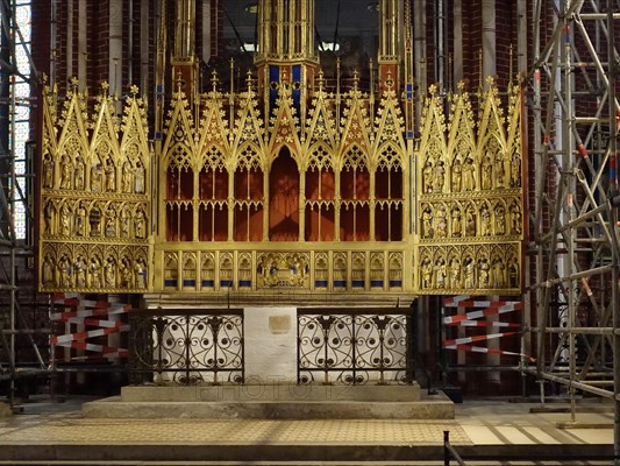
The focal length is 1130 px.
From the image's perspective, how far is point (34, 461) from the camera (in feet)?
32.9

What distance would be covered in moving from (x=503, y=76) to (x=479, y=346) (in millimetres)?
4098

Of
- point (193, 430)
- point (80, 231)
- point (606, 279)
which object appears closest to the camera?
point (193, 430)

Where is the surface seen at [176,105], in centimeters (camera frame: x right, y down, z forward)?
(-164, -156, 1391)

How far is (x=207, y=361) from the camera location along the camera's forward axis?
502 inches

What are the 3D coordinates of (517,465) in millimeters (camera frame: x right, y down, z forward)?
(1712, 1918, 9384)

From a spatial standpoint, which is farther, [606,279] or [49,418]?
[606,279]

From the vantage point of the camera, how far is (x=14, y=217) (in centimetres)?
1823

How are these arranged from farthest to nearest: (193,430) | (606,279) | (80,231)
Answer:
(606,279) > (80,231) > (193,430)

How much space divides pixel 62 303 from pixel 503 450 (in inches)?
317

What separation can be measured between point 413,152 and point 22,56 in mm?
8142

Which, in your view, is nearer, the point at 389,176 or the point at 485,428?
the point at 485,428

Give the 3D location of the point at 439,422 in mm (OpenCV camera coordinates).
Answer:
(1352, 1979, 11884)

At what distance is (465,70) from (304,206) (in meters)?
4.79

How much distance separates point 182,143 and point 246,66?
5.71 metres

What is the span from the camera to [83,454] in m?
10.1

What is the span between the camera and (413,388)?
1237cm

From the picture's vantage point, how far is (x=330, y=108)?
14164 millimetres

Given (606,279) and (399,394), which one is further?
(606,279)

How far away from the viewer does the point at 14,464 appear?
8936 mm

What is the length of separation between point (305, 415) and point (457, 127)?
12.7 ft

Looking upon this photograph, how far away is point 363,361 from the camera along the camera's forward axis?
41.8ft

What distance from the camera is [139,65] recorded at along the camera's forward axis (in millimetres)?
17639
